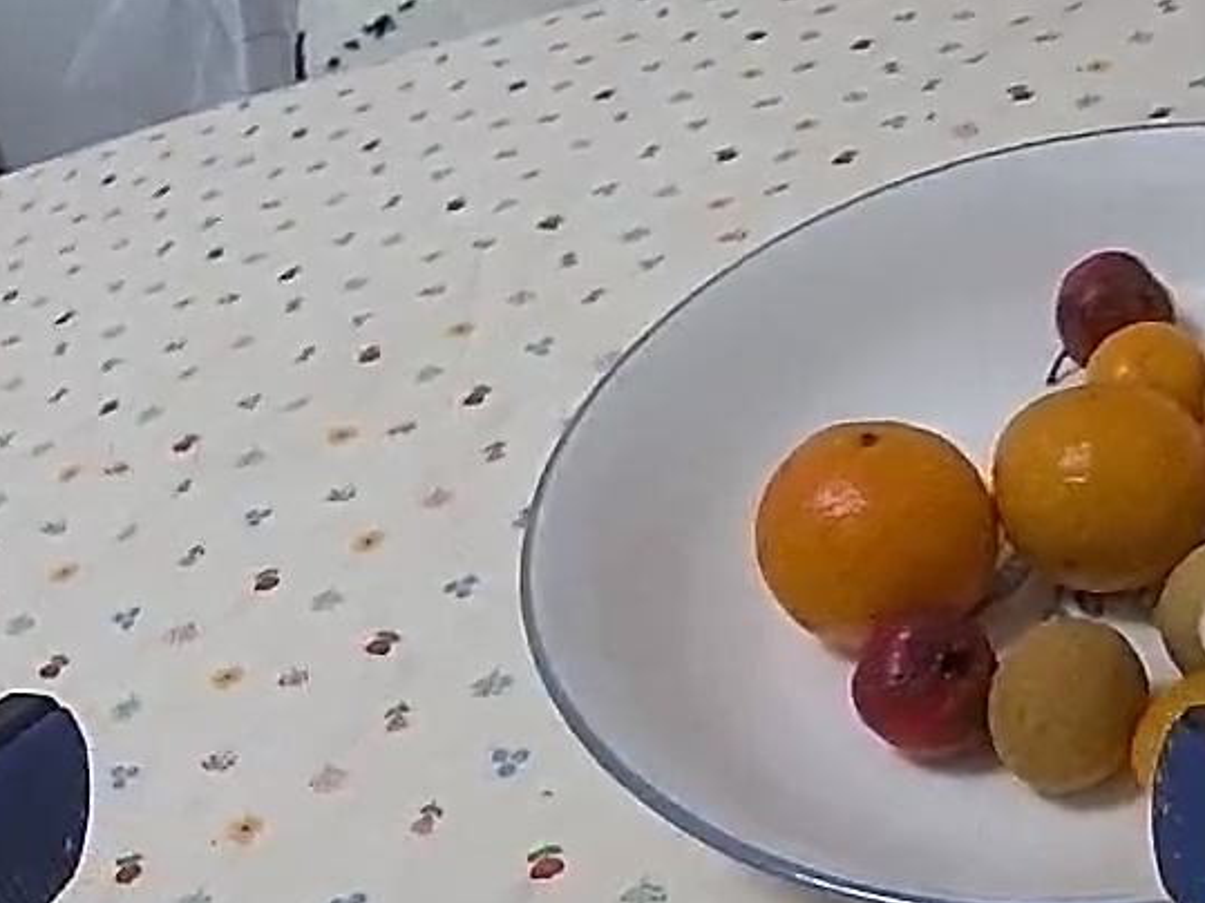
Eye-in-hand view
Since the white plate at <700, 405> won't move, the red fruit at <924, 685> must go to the left in the image to meet it.
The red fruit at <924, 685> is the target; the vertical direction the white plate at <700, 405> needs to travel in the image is down.
